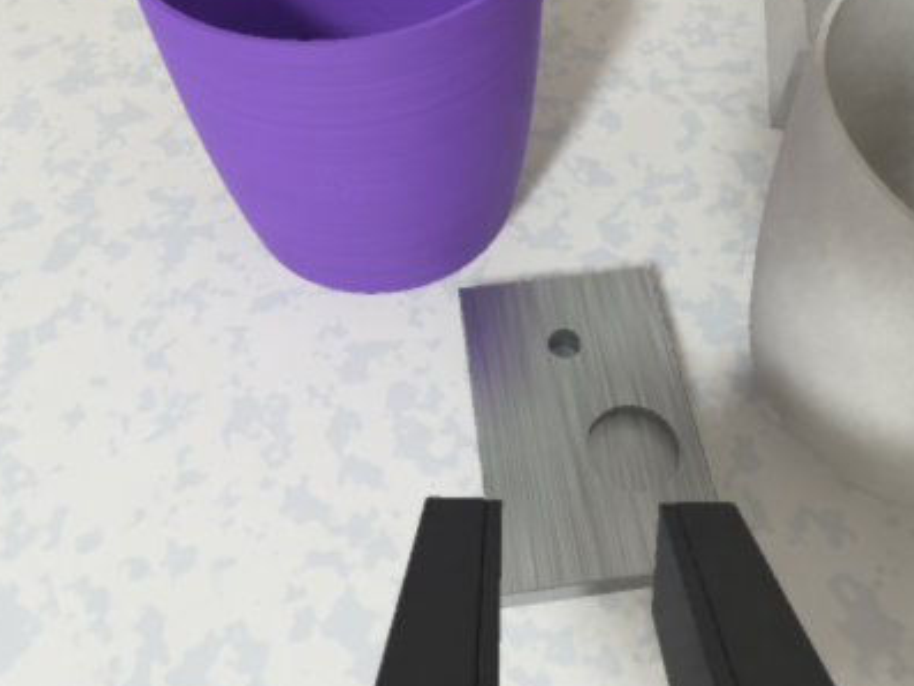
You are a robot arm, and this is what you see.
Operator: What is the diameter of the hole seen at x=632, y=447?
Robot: ~2.2 centimetres.
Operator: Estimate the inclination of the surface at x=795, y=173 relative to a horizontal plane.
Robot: ~88 deg.
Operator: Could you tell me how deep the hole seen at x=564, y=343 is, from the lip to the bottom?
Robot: ~0.9 centimetres.
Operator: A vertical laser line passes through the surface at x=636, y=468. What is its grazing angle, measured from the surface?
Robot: ~90 deg.
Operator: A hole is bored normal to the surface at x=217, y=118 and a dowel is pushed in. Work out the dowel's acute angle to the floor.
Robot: ~2 deg.
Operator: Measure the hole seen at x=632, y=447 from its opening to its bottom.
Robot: ~0.5 centimetres.
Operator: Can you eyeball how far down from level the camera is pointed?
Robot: ~59 deg.
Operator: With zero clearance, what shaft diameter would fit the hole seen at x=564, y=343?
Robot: ~0.9 centimetres.
